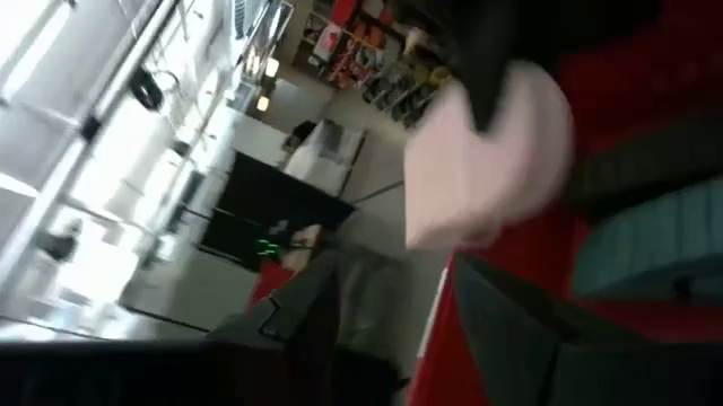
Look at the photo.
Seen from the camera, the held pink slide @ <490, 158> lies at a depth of 0.17m.
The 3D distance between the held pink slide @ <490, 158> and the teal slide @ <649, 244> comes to 0.32m.
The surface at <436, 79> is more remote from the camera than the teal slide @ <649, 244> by 2.58m.
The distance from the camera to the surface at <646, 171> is 0.40m.
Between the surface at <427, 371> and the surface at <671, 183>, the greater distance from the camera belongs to the surface at <427, 371>.
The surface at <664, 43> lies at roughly 0.43m from the camera.
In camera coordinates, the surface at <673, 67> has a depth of 0.45m.
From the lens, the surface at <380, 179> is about 4.52m away.
